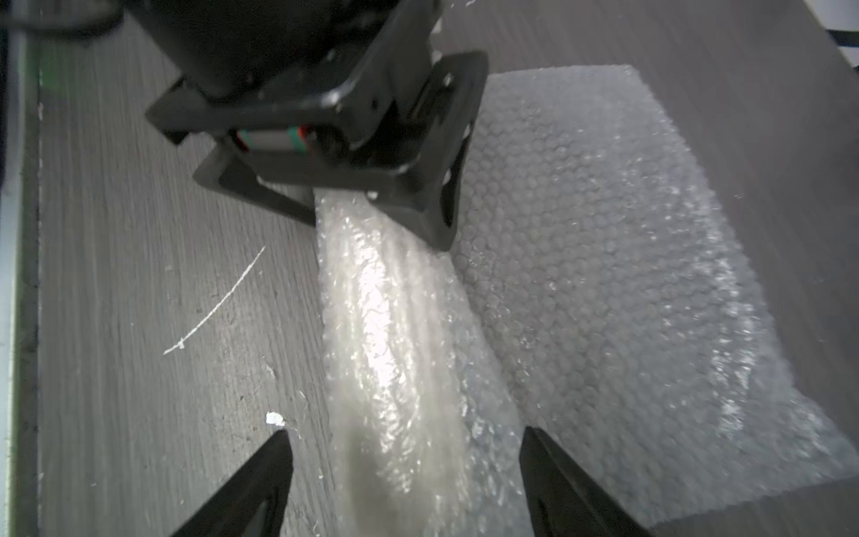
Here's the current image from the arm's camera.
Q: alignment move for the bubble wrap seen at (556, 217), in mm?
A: The end effector points straight at the bubble wrap seen at (556, 217) after shifting 95 millimeters to the right and 26 millimeters up.
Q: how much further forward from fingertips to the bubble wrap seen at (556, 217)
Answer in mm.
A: In the gripper's forward direction, the gap from the tips to the bubble wrap seen at (556, 217) measures 139 millimeters.
